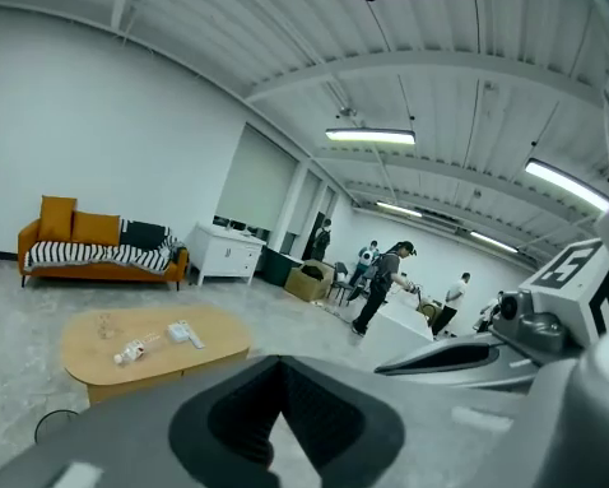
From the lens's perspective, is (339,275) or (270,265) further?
(339,275)

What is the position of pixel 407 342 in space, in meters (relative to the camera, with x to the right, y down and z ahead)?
(1.202, 1.091, 1.946)

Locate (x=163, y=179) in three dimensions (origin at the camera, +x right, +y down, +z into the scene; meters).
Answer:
(-1.725, -0.857, 1.987)

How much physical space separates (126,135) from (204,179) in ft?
3.754

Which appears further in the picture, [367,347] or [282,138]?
[282,138]

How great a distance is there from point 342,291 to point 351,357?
231.3 centimetres

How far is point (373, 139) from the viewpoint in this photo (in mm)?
2266

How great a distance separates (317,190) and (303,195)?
0.532 metres

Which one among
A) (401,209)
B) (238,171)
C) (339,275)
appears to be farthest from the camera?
(401,209)

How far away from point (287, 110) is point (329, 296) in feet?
11.588

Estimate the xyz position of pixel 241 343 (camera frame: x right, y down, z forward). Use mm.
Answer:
(-336, 544, 929)

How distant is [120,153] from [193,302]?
1.924 metres

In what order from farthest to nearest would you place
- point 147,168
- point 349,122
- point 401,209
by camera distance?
point 401,209
point 349,122
point 147,168

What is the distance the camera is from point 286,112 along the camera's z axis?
9.249 feet

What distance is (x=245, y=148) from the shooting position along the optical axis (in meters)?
2.954

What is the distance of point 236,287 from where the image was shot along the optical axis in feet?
8.993

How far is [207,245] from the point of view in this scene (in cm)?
229.3

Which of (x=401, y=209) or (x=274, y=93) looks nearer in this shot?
(x=274, y=93)

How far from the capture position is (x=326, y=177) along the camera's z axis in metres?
4.782

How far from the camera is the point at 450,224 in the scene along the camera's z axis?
4262 millimetres

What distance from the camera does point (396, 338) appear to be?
202.0 cm

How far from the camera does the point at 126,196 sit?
66.10 inches

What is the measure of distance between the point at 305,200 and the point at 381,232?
91.52 inches
